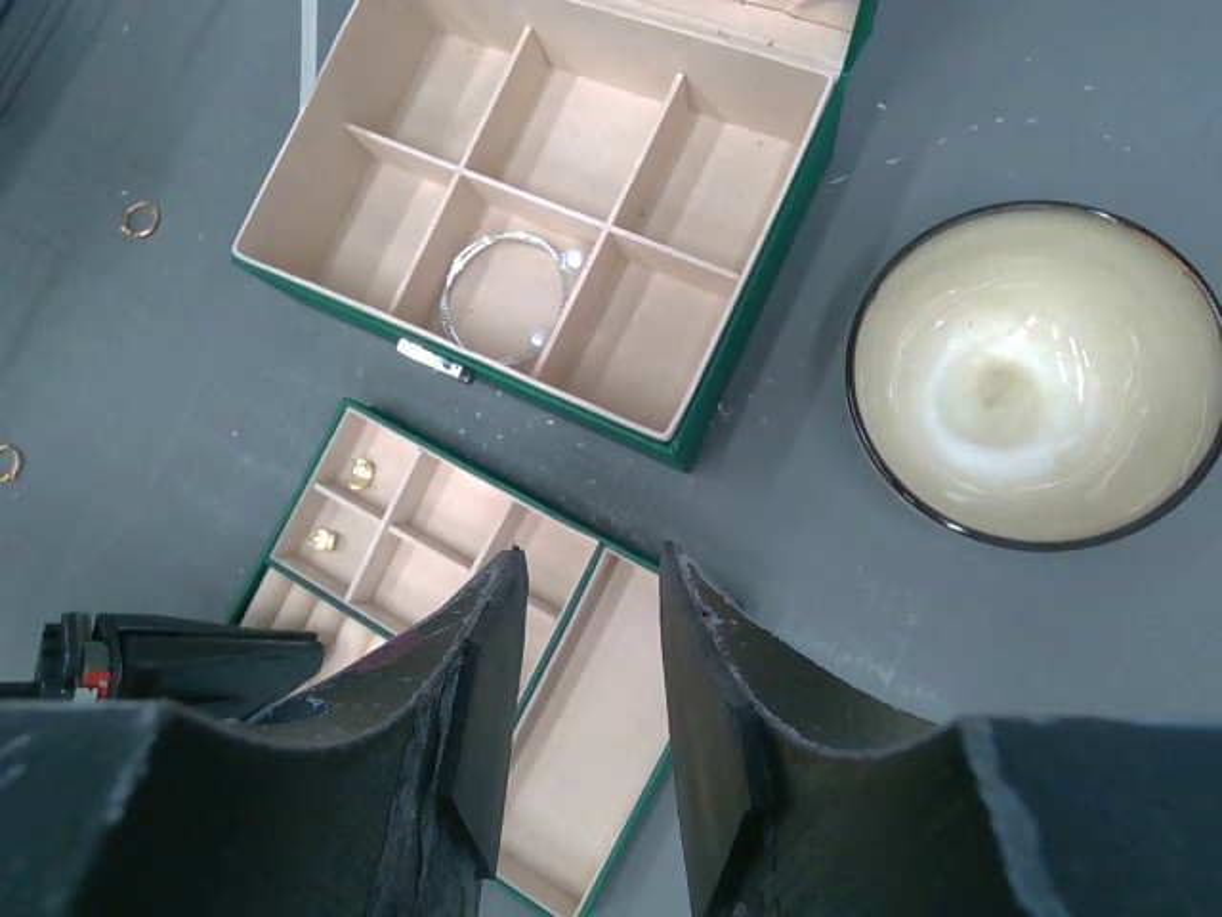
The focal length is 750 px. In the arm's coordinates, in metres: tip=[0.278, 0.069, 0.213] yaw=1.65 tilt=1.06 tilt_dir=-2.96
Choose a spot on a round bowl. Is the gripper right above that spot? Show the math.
Round bowl: pixel (1032, 373)
Where the gripper would land: (674, 586)
Error right in the image ≈ 0.154 m
Error up in the image ≈ 0.089 m
Image right, in the arm's axes = (cos(yaw), sin(yaw)) = (cos(1.65), sin(1.65)) = (-0.079, 0.997)
Image up, in the arm's axes = (-sin(yaw), cos(yaw)) = (-0.997, -0.079)
Move = error right * image right + error up * image up = 0.154 * (-0.079, 0.997) + 0.089 * (-0.997, -0.079) = (-0.101, 0.147) m
Goal = tip + move = (0.278, 0.069) + (-0.101, 0.147) = (0.177, 0.216) m
Distance to move = sqrt((-0.101)^2 + 0.147^2) = 0.178 m
Lined up (within 0.02 m)? 0.178 >= 0.02, so no
